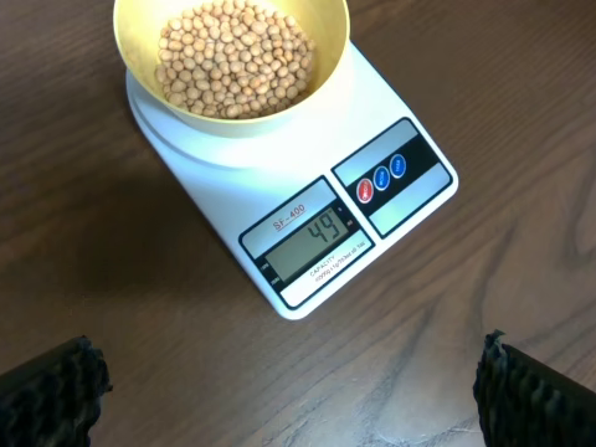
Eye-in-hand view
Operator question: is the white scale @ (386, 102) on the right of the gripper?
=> yes
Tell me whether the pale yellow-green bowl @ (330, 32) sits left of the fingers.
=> no
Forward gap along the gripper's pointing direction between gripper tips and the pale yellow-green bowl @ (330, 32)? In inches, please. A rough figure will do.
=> Around 7 in forward.
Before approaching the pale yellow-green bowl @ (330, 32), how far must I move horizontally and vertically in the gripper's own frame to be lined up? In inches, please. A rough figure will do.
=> Go 1 in right and 3 in up.
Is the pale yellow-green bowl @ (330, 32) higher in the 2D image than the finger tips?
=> Yes.
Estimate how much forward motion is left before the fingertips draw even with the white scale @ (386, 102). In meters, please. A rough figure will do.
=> 0.21 m ahead.
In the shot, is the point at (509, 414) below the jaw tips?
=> Yes.
